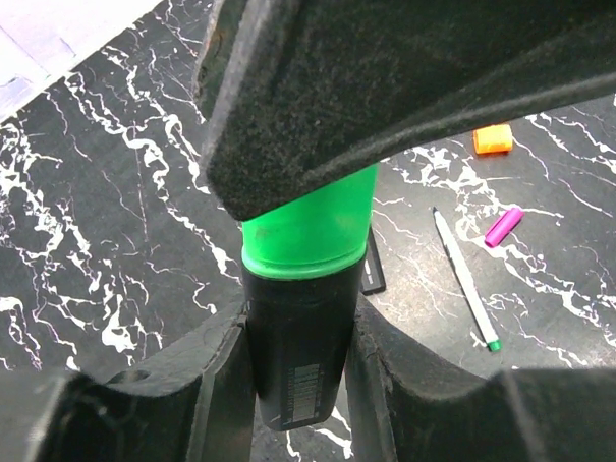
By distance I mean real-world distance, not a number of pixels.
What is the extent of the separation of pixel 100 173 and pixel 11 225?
11.7cm

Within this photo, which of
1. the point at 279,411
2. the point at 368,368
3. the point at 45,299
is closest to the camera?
the point at 368,368

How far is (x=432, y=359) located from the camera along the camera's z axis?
0.276 feet

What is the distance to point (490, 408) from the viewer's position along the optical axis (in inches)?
1.27

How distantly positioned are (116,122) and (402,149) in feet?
1.740

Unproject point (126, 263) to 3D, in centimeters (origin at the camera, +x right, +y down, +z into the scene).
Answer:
(-18.6, 3.3, 45.0)

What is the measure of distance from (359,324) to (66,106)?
572mm

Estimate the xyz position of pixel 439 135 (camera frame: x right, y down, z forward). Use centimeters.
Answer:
(1.9, -1.4, 6.4)

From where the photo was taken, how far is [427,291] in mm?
382

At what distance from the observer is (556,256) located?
373 mm

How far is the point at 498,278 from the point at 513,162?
0.376 feet

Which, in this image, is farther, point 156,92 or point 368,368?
point 156,92

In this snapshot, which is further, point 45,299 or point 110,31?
point 110,31

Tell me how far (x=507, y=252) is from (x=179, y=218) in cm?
31.8

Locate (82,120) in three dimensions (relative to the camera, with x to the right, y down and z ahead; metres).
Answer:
(-0.274, -0.134, 0.535)

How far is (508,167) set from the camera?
410mm

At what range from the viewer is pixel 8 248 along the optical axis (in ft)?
1.591

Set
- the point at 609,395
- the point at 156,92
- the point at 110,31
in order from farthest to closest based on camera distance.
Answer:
the point at 110,31, the point at 156,92, the point at 609,395

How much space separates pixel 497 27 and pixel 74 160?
549 mm

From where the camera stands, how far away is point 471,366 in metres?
0.354

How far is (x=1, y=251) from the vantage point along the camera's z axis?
0.485m

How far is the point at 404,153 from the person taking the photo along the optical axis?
0.435 metres

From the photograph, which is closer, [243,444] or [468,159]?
[243,444]
